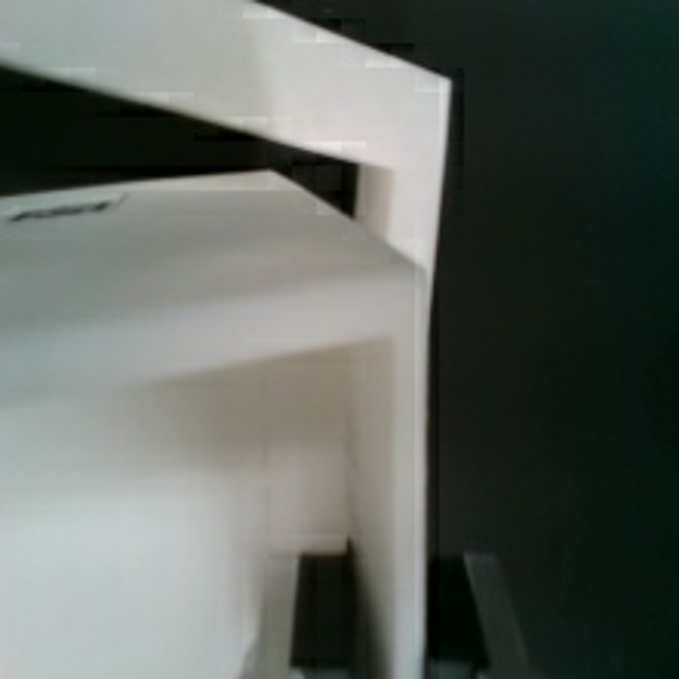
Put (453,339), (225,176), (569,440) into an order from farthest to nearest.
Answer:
(569,440), (453,339), (225,176)

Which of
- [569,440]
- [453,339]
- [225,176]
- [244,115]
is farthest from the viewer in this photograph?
[569,440]

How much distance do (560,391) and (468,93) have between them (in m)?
0.102

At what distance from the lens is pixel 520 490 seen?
0.798 ft

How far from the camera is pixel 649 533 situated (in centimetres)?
28.6

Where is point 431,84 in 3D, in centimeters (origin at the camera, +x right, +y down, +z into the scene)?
(3.2, -4.9, 16.6)

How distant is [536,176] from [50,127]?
194 mm

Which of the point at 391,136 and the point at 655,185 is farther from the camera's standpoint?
the point at 655,185

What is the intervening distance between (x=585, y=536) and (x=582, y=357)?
0.059 m

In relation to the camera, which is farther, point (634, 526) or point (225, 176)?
point (634, 526)

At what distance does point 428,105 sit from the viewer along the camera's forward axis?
0.545ft

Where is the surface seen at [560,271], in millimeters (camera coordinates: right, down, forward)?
(108, -19, 236)

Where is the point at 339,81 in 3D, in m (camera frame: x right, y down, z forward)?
(0.000, -0.046, 0.153)

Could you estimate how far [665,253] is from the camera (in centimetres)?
26.3

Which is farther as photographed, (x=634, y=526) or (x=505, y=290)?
(x=634, y=526)

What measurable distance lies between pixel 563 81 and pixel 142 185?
183 millimetres

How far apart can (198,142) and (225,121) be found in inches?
1.14

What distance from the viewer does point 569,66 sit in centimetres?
22.3

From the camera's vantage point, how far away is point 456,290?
8.42 inches

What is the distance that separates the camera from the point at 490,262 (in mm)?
219

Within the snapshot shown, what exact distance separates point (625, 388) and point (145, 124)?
24.8 cm

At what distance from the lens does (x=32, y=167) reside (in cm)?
15.0

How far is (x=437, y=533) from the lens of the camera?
0.227 meters
